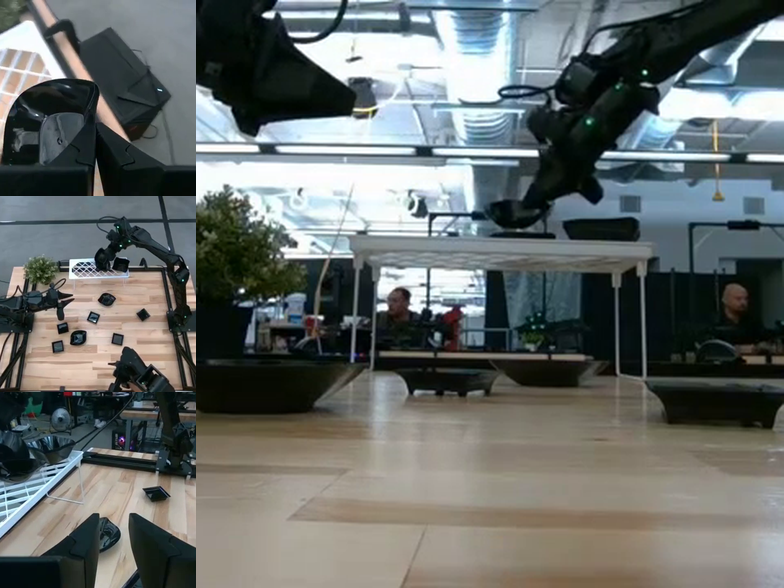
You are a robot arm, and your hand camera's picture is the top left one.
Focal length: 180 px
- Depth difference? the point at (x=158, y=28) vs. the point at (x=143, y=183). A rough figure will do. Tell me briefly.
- It's 150 cm deeper.
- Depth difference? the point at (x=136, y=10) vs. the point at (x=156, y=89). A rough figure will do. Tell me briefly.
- It's 91 cm deeper.
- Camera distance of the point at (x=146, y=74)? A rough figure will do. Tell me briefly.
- 79 cm, roughly.
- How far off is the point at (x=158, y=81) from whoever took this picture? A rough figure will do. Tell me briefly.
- Approximately 77 cm.
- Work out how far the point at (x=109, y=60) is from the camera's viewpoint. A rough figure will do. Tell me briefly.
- Approximately 83 cm.
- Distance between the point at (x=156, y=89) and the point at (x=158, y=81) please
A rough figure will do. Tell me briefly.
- My estimate is 4 cm.
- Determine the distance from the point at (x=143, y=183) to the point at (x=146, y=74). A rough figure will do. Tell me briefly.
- Estimated: 77 cm.
